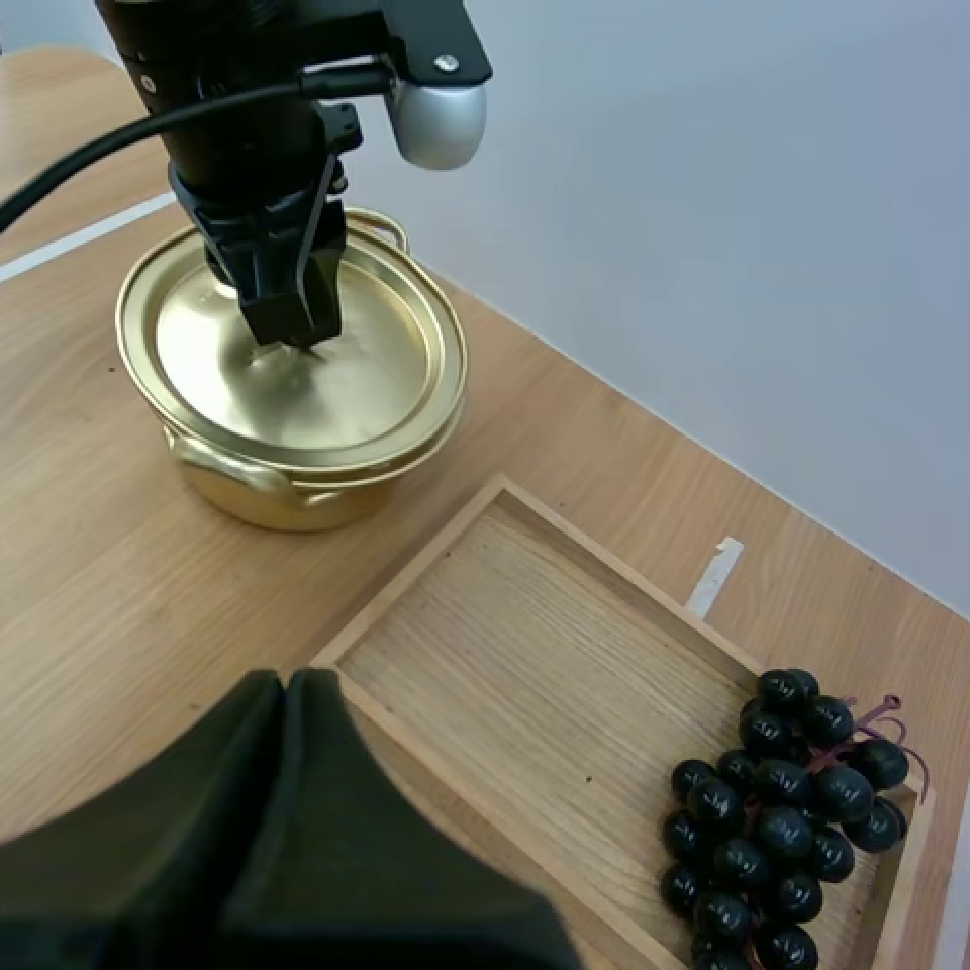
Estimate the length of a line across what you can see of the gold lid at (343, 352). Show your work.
Real span: about 16.9 cm
Opposite edges: (125, 363), (462, 347)
Span in pixels = sqrt((462 - 125)^2 + (363 - 347)^2) = 337 px
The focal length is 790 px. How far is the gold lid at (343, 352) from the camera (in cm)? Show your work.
Depth = focal length * real span / span in pixels = 790 * 16.9 / 337 = 39.6 cm
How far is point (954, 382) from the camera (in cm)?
40.1
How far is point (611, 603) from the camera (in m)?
0.412
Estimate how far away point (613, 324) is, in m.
0.506
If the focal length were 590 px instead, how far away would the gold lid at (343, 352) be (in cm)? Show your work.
Depth = focal length * real span / span in pixels = 590 * 16.9 / 337 = 29.6 cm
